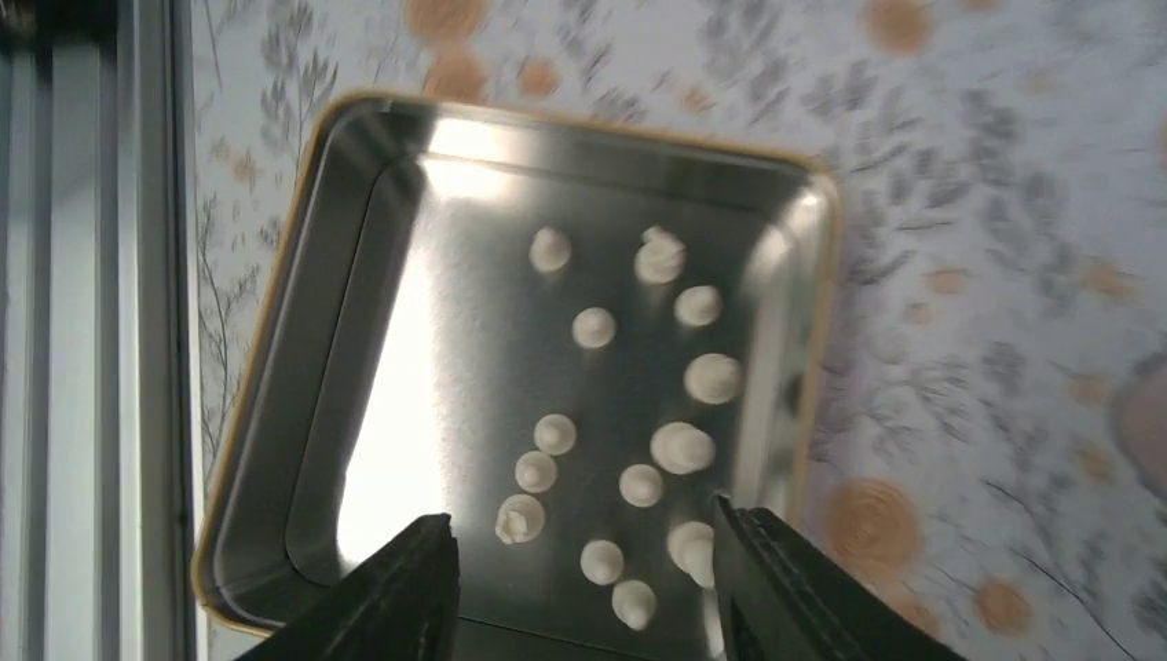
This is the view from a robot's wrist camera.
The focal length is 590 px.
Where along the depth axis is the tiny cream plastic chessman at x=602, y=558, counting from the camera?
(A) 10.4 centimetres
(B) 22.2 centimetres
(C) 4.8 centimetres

(B) 22.2 centimetres

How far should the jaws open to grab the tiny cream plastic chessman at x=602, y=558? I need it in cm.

1.7 centimetres

